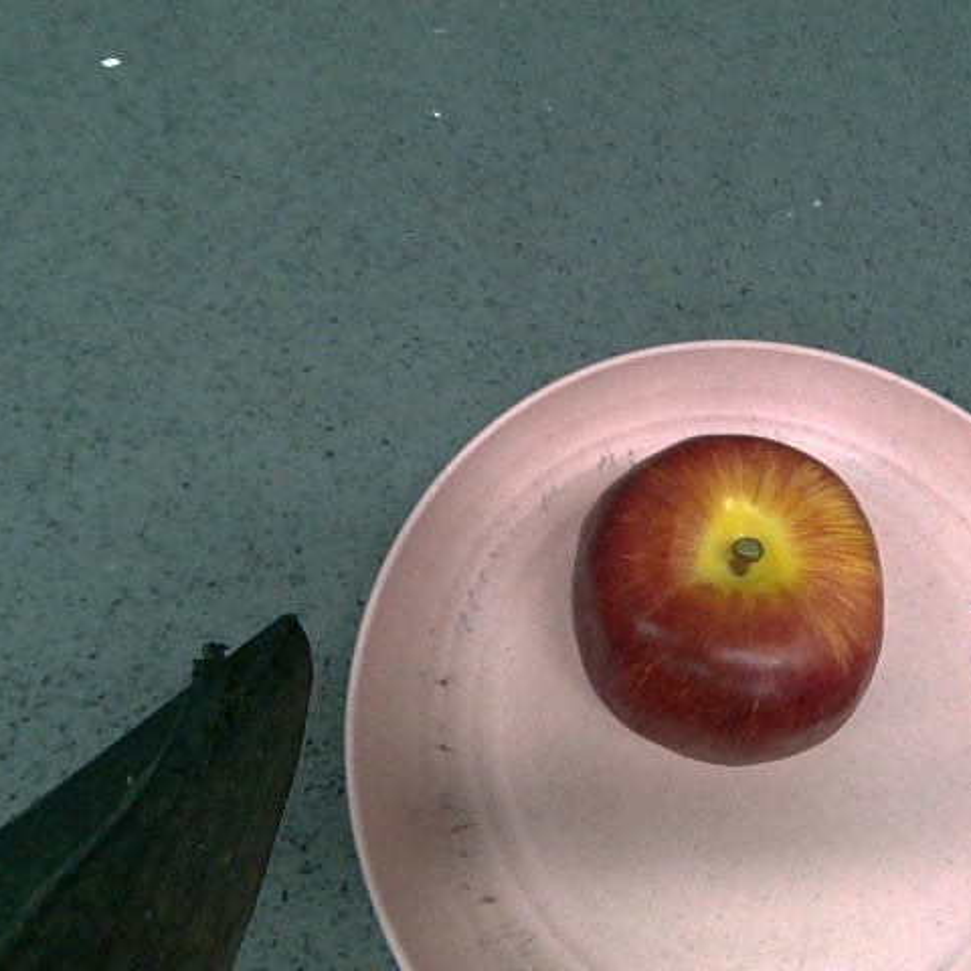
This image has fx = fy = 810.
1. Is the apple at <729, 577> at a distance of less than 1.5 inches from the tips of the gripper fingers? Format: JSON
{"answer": false}
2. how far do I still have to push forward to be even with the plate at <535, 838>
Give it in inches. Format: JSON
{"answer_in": 2.5}
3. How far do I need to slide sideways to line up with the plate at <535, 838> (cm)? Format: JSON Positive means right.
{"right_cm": -1.8}
